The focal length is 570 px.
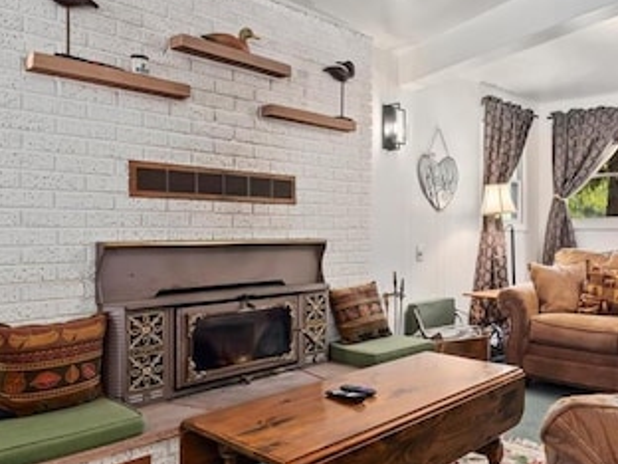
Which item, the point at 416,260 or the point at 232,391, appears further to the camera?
the point at 416,260

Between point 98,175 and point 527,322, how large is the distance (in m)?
2.85

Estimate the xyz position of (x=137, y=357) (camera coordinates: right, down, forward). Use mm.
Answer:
(-777, 597, 2927)

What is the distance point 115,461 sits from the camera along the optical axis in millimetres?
2454

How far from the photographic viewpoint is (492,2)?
10.9 ft

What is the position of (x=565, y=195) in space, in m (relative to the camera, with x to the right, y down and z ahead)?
(2.58, -0.37, 5.34)

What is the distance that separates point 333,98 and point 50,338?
2.24 metres

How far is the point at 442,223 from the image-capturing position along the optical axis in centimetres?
474

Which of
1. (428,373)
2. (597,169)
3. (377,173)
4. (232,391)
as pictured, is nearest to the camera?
(428,373)

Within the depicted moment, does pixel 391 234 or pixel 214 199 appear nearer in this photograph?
pixel 214 199

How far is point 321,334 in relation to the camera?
363 cm

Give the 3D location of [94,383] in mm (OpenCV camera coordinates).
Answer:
(-914, 672, 2772)

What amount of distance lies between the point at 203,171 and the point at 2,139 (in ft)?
2.99

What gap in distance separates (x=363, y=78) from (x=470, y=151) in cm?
143

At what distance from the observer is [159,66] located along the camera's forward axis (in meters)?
3.21

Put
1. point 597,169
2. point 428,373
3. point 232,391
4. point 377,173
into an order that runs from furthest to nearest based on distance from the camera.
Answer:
point 597,169, point 377,173, point 232,391, point 428,373

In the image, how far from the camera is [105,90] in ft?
9.97

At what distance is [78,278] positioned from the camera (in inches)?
116

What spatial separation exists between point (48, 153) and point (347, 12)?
1960mm

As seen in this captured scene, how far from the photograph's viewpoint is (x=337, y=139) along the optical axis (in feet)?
12.9

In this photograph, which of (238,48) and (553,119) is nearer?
(238,48)

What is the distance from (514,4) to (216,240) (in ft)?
7.34

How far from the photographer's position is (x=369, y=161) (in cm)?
412
